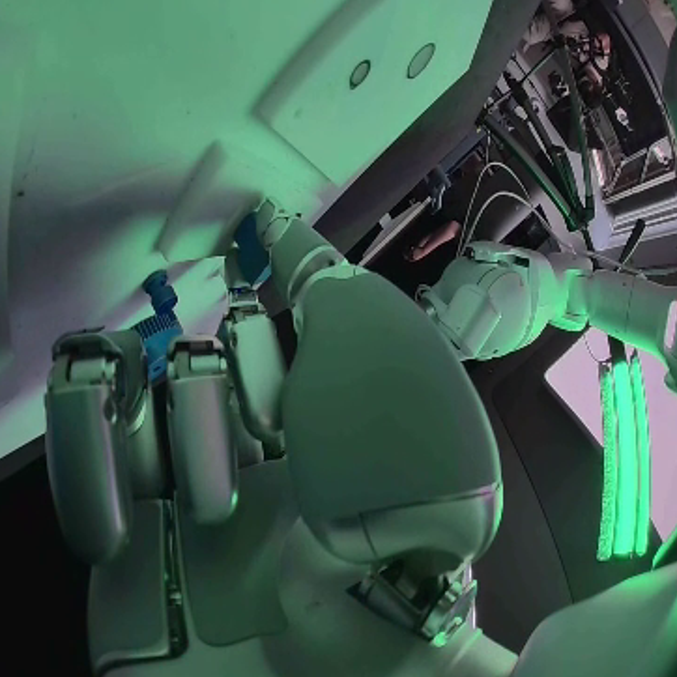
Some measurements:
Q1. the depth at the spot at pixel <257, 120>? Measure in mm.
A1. 78 mm

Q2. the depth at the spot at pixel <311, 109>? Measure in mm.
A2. 84 mm

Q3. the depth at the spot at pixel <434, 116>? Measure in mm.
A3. 225 mm

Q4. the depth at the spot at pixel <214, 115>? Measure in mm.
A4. 62 mm

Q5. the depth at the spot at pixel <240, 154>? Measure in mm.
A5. 81 mm

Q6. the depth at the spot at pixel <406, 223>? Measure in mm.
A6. 1444 mm

